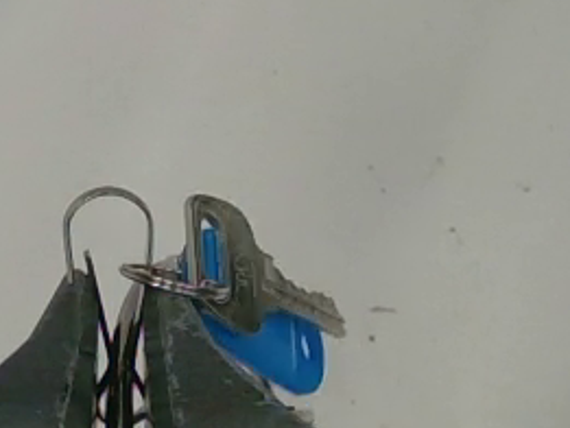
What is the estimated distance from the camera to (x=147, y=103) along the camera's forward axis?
24.10 inches

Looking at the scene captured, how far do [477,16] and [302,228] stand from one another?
0.526 ft

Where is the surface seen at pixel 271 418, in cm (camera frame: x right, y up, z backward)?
(-0.2, -2.0, -8.5)

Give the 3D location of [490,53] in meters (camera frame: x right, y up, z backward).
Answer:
(0.115, 0.092, -0.511)

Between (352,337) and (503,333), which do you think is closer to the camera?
(503,333)

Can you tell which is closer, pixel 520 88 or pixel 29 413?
pixel 29 413

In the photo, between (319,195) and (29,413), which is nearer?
(29,413)

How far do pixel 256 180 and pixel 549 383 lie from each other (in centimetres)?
20.8

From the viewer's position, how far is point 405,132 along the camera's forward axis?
0.517 meters

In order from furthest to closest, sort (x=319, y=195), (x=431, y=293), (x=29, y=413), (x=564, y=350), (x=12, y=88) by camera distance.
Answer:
(x=12, y=88) > (x=319, y=195) > (x=431, y=293) > (x=564, y=350) > (x=29, y=413)

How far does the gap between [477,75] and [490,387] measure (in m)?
0.176

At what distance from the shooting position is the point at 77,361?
98 millimetres

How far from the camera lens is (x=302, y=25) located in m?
0.577

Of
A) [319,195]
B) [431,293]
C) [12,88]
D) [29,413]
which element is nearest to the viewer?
[29,413]

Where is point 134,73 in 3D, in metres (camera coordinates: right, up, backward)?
(-0.113, 0.105, -0.630)

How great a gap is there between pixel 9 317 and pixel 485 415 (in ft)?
1.089

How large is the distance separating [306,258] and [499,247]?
10.7 centimetres

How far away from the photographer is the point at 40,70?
0.678 meters

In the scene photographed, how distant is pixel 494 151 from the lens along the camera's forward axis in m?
0.489

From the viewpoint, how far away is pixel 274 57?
0.577m

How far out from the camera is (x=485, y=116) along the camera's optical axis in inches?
19.65

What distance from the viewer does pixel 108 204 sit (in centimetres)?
59.5

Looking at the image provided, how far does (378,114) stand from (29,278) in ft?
0.892
